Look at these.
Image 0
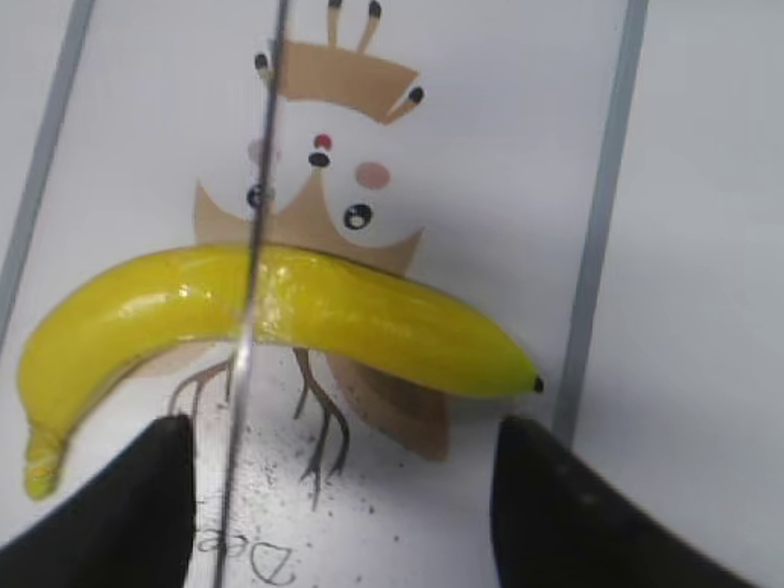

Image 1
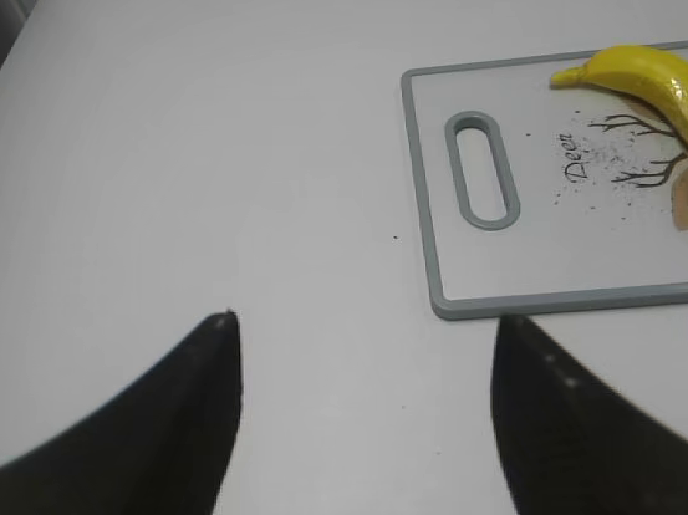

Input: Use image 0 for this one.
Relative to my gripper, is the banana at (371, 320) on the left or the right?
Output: right
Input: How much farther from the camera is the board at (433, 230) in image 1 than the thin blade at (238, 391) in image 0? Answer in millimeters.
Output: 129
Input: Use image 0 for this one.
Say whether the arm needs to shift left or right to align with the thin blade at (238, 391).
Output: left
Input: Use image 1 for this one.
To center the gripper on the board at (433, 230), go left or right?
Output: right
